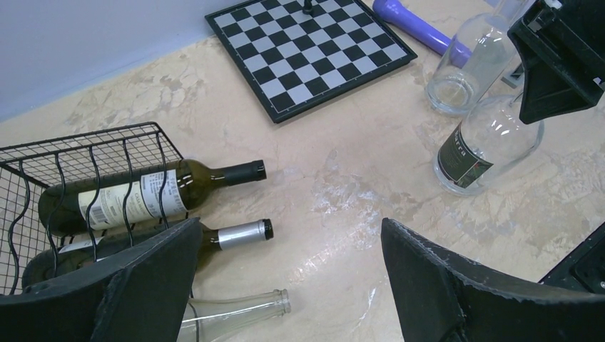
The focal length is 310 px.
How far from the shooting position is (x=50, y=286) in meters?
0.074

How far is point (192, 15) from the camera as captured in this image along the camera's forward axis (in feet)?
2.027

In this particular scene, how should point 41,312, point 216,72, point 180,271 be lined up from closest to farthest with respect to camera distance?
point 41,312 → point 180,271 → point 216,72

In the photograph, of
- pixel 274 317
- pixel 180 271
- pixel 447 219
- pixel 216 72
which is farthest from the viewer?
pixel 216 72

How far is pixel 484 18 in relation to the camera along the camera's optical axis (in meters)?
0.434

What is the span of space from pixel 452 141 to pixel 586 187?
0.898ft

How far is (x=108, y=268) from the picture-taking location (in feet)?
0.282

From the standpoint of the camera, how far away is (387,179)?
0.502 metres

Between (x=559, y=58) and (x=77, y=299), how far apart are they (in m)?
0.357

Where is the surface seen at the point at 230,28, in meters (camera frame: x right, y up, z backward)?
(-0.158, 0.296, -0.622)

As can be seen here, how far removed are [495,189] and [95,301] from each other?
21.91 inches

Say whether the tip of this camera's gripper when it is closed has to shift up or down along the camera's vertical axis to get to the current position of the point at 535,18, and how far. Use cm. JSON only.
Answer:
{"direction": "up", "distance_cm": 15.5}

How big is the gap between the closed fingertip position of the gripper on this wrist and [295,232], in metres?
0.318

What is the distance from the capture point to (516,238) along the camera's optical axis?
0.463m

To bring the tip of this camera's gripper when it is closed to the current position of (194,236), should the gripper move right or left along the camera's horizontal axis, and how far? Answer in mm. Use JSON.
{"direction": "left", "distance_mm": 43}

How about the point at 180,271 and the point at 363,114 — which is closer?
the point at 180,271

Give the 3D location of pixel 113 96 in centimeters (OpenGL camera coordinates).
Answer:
(-36.0, 14.4, -56.5)

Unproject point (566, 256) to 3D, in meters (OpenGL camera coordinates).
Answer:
(0.387, -0.124, -0.452)

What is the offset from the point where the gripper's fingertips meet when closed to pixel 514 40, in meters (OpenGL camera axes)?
(0.196, 0.146, -0.128)

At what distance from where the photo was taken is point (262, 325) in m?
0.405

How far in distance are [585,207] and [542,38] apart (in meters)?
0.373

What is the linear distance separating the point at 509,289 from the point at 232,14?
2.324ft

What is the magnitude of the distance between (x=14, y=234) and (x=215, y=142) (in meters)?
0.320

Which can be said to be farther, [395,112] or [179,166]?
[395,112]

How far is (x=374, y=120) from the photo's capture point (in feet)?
1.812

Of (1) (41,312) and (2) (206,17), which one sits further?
(2) (206,17)

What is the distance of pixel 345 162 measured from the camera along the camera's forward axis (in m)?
0.514
